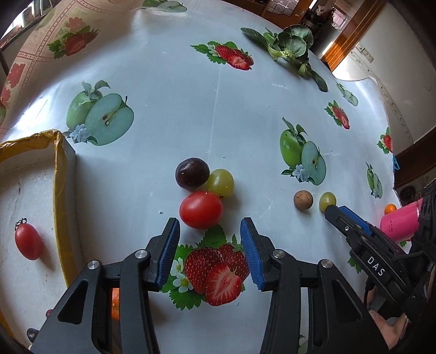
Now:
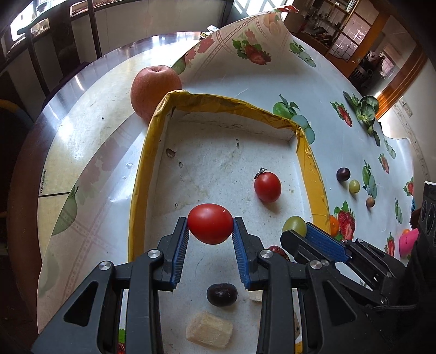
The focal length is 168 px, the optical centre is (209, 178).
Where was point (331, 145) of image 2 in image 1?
[177, 118]
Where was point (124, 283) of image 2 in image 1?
on the gripper
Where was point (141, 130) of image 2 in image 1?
out of view
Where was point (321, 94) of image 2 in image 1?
[174, 42]
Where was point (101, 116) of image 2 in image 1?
out of view
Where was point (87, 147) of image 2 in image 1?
out of view
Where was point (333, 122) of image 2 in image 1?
[191, 74]
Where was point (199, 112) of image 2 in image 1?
out of view
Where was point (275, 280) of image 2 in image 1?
on the gripper
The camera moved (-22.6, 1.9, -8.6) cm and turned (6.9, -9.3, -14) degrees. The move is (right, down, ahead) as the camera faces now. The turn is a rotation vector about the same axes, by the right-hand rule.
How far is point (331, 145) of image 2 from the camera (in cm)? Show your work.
Same point in image 1: (177, 118)
Lens distortion: too large to triangulate
Estimated depth ≈ 25.4 cm
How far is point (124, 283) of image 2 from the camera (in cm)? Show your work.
Same point in image 1: it moves with the camera, so can't triangulate
Estimated depth ≈ 6.1 cm
